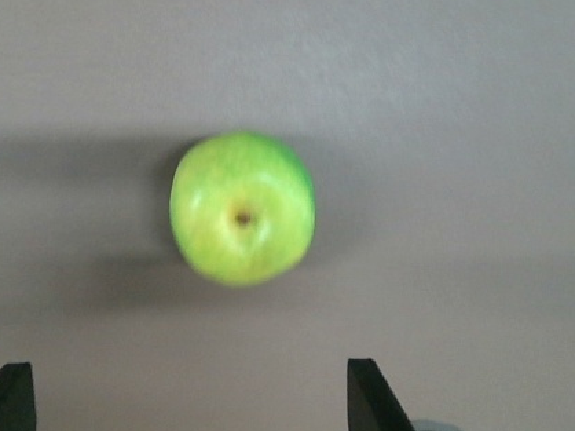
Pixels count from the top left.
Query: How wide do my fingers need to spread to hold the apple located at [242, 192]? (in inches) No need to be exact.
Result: 3
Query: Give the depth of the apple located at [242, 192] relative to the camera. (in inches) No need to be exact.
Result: 11
